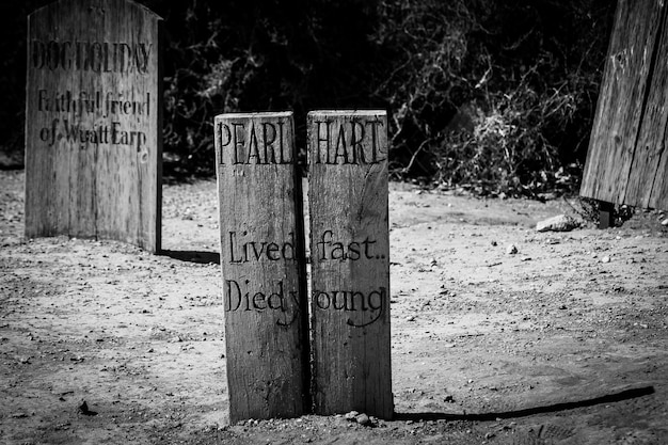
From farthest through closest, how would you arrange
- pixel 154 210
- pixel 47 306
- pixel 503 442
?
pixel 154 210 > pixel 47 306 > pixel 503 442

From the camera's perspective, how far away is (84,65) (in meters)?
15.9

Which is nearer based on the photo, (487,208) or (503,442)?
(503,442)

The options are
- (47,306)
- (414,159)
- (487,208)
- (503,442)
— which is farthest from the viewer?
(414,159)

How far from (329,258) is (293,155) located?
472 millimetres

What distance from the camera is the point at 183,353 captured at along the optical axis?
1058cm

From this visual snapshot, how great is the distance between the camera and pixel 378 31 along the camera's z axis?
2302 cm

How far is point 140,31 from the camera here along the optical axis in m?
15.5

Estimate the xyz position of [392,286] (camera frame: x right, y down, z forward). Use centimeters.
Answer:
(43, 47, 1340)

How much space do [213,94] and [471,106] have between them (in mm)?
3377

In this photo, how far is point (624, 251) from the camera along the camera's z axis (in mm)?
13877

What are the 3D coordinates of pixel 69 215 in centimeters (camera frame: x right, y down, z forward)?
(-236, -7, 1625)

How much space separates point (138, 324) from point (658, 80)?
5.18m

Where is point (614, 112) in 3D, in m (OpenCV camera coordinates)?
(2.42, -0.95, 15.66)

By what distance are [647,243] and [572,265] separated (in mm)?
952

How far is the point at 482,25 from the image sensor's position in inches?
864

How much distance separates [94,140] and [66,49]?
0.86 metres

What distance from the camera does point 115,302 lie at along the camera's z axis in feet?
41.9

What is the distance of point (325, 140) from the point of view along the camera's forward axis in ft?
25.0

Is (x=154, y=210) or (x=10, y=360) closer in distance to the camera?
(x=10, y=360)

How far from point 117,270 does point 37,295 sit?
147 cm

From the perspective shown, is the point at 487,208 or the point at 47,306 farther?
the point at 487,208

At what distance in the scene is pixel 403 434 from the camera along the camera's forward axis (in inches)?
304
